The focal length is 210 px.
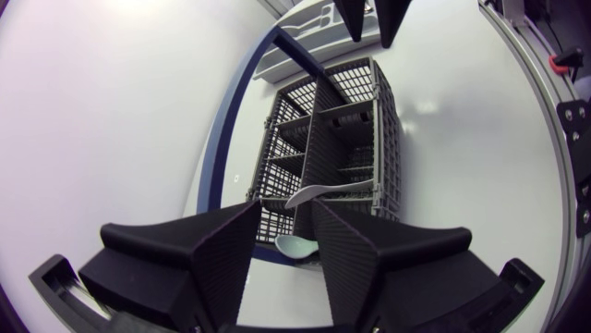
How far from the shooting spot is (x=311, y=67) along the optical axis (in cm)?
25.0

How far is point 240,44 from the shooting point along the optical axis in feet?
3.04

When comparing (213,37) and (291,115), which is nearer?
(291,115)

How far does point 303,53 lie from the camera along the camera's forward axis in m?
0.23

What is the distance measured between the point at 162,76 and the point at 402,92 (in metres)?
0.73

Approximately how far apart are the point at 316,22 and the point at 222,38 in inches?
20.30

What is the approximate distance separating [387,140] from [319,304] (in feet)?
0.77

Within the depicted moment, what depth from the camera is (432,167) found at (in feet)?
0.72

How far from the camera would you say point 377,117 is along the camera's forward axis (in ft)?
0.59

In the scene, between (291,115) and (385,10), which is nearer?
(385,10)

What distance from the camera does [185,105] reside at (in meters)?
0.68

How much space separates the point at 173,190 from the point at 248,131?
0.34 m

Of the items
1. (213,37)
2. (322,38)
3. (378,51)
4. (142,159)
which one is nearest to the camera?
(378,51)

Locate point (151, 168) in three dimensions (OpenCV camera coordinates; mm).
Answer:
(-430, 57, 567)

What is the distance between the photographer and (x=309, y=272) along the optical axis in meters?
0.27

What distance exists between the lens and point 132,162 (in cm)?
51.9

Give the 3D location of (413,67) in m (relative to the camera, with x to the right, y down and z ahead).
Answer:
(0.218, -0.144, 0.293)
